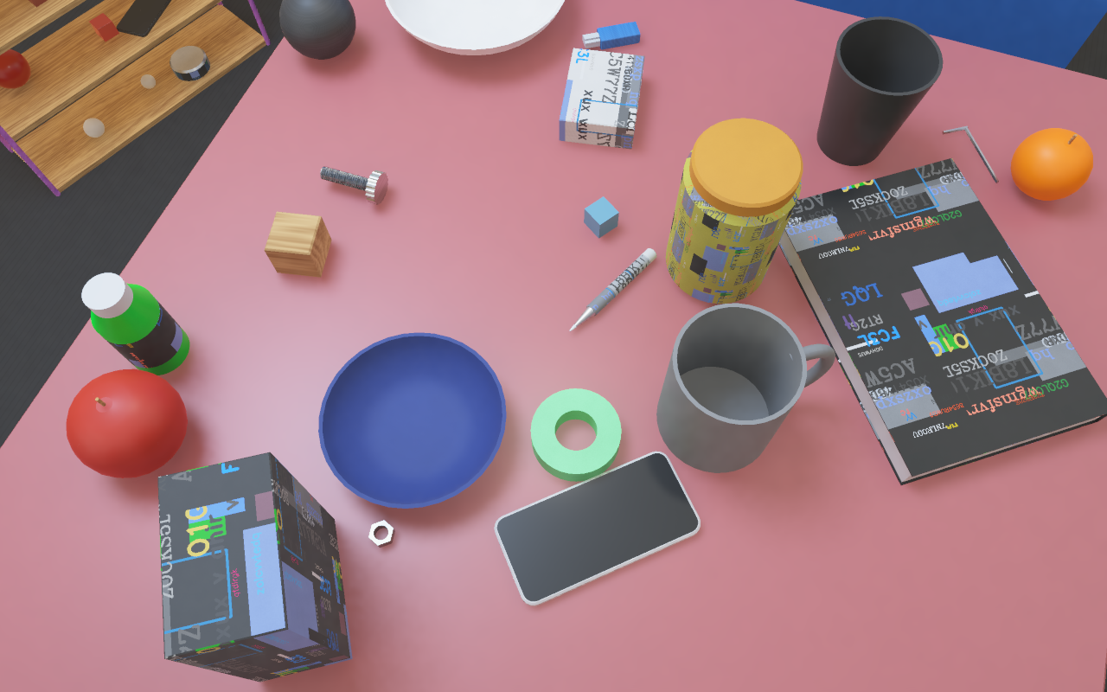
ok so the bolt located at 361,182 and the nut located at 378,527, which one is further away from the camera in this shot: bolt
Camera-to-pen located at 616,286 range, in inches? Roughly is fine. 27
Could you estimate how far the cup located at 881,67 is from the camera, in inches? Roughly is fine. 29
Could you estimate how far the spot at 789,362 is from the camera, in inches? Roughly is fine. 23
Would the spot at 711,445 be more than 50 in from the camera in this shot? No
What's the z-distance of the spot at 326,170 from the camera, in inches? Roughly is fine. 29
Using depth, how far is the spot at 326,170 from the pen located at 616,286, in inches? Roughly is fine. 11
